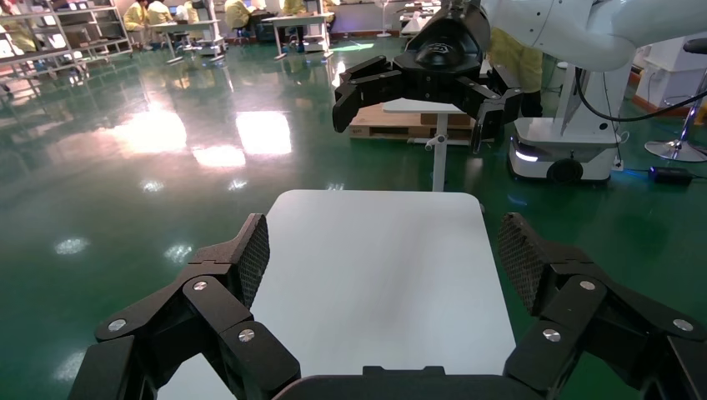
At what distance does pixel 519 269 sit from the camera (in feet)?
0.454

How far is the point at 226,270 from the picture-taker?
0.384ft

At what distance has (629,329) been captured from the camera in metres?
0.095

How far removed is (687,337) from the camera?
0.088m

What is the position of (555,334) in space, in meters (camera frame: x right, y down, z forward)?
(0.047, 0.031, 0.084)

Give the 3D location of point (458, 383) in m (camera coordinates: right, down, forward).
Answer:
(0.021, 0.036, 0.072)

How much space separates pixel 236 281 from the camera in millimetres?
123

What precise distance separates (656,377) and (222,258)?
0.420 ft

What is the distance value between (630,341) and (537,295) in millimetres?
31

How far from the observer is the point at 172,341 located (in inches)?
3.92

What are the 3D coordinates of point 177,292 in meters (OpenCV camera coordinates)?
(-0.053, 0.026, 0.108)

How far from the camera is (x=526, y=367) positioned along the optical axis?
76 millimetres

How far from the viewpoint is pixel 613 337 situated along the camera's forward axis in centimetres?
9.9

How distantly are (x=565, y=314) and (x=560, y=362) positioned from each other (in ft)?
0.059

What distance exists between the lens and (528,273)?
0.432 ft
